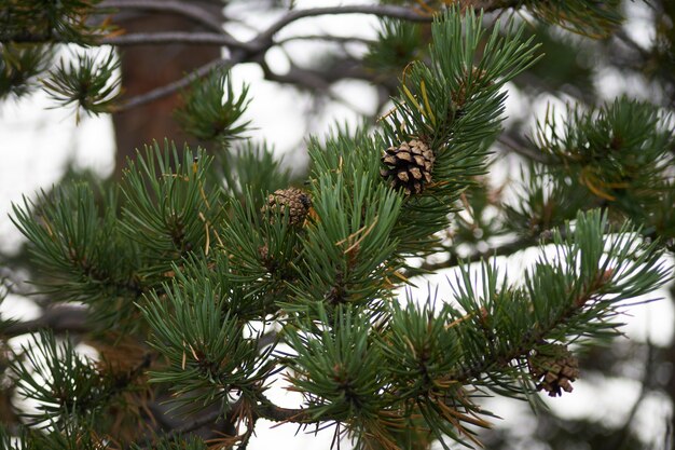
Question: Do you know how wide the pine cone at (409, 166) is?
[a] 36 mm
[b] 17 mm
[c] 158 mm
[d] 76 mm
Answer: [a] 36 mm

Question: From the camera, how far is the pine cone at (409, 166)?
[a] 836 mm
[b] 518 mm
Answer: [a] 836 mm

